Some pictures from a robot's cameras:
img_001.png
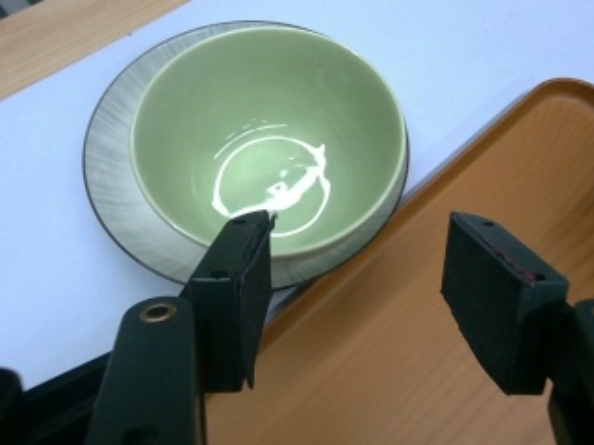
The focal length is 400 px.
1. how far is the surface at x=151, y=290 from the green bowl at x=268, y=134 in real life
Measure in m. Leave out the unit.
0.116
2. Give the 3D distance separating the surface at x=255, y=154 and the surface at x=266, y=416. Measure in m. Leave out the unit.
0.149
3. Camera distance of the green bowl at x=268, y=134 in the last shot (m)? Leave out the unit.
0.257
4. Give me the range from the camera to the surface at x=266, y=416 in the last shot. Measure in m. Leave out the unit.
0.198
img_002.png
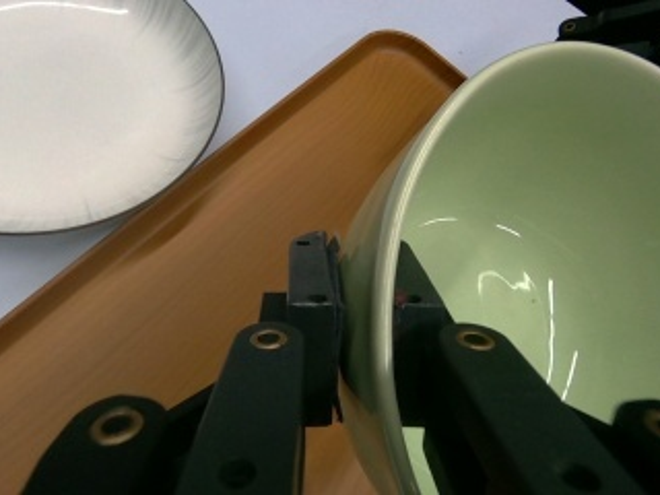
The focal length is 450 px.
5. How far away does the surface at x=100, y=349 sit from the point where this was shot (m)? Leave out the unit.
0.197
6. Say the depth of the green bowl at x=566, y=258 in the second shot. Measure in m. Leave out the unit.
0.164
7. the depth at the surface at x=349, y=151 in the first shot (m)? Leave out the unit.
0.237
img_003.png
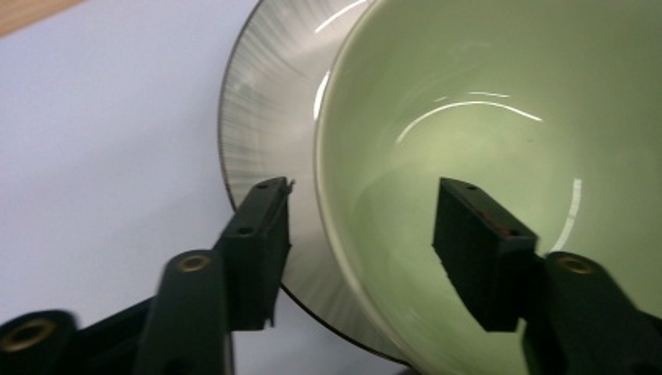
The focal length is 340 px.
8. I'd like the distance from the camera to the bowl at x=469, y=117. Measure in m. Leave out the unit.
0.152
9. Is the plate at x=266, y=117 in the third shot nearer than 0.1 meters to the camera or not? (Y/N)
N
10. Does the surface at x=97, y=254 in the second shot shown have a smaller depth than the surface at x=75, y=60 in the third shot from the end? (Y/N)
Y
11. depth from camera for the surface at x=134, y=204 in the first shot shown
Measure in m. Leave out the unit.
0.232
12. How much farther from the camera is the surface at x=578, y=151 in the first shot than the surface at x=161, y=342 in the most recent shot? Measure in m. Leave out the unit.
0.210
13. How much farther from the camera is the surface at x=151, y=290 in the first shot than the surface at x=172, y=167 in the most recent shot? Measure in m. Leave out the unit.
0.071
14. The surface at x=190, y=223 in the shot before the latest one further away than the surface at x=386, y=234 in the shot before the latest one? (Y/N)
Y
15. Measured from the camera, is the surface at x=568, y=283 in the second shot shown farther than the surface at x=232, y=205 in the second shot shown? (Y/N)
N
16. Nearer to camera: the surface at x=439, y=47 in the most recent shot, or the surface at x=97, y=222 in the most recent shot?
surface at x=439, y=47 in the most recent shot
